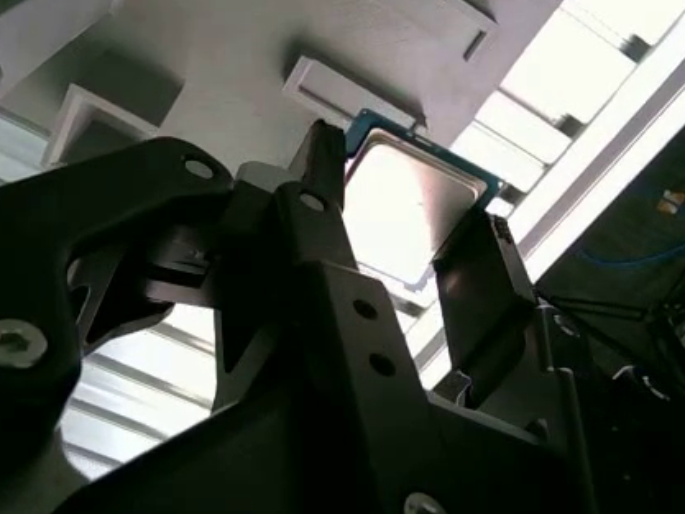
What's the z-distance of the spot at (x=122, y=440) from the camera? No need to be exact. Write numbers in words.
Forty centimetres.
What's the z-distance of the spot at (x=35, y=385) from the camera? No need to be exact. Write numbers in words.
Six centimetres.
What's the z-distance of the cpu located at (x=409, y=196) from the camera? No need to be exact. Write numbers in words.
Fifteen centimetres.
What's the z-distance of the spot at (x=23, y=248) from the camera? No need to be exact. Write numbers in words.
Eight centimetres.
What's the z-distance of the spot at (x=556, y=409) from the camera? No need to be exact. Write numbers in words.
Nine centimetres.
